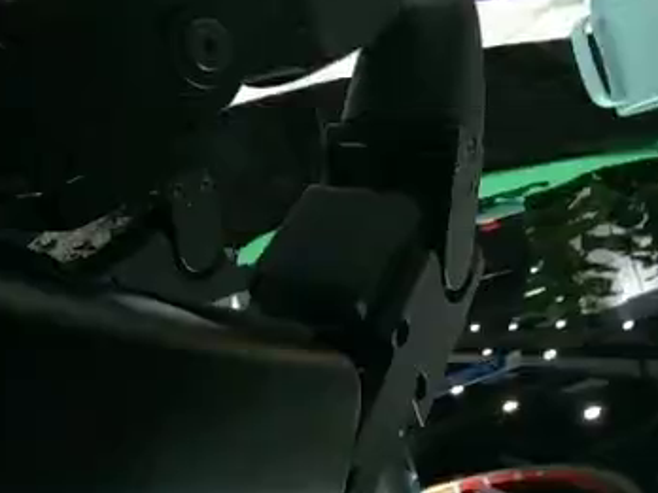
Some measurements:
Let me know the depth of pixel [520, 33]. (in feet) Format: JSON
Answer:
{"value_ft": 1.9}
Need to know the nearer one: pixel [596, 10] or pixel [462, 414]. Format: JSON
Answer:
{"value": "pixel [596, 10]"}
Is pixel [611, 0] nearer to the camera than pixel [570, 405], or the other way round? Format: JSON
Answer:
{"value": "pixel [611, 0]"}
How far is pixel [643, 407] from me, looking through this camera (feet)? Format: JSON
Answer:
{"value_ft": 14.1}
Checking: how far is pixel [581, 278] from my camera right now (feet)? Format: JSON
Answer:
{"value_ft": 13.7}
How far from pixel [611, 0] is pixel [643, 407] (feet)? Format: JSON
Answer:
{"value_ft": 14.1}
